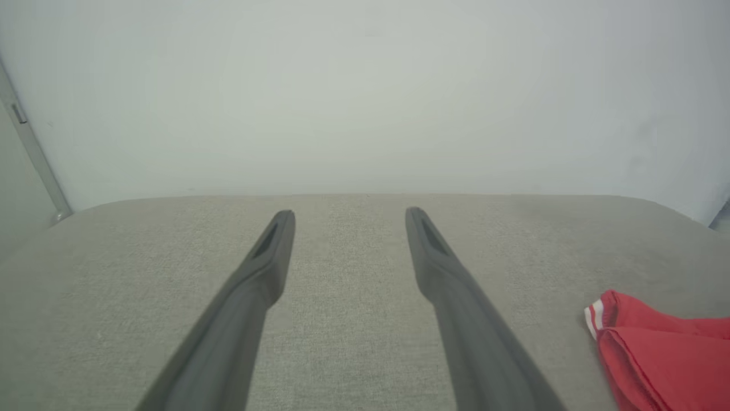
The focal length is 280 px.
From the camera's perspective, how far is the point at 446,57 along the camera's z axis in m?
0.548

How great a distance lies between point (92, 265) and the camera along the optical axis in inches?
11.73

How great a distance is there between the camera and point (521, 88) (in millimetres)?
595

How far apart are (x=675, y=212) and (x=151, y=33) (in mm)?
1021

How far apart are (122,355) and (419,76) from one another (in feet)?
1.928

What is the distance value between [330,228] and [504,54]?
496 mm

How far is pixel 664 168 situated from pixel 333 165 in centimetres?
91.5

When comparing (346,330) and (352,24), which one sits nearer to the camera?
(346,330)

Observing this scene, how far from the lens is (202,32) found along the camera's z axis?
1.592 feet

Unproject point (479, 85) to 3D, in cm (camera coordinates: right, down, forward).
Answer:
(24.0, -23.0, 58.0)

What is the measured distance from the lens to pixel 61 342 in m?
0.216

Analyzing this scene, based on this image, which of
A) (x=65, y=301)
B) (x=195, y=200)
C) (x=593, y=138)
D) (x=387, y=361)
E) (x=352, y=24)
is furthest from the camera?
(x=593, y=138)

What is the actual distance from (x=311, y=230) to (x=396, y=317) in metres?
0.165

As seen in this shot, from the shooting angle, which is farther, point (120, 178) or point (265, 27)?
point (120, 178)

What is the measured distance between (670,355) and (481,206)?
0.899 feet

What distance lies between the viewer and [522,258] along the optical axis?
33.7 centimetres

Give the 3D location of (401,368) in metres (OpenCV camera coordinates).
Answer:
(0.030, 0.135, 0.217)

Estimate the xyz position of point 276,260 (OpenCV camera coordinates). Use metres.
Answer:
(-0.025, 0.018, 0.080)

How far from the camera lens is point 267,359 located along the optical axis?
21.7 cm

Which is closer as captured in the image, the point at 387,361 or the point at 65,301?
the point at 387,361

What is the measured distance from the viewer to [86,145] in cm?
55.5

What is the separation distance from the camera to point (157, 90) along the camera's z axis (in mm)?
521

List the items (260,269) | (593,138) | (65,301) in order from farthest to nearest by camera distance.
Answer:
(593,138), (65,301), (260,269)
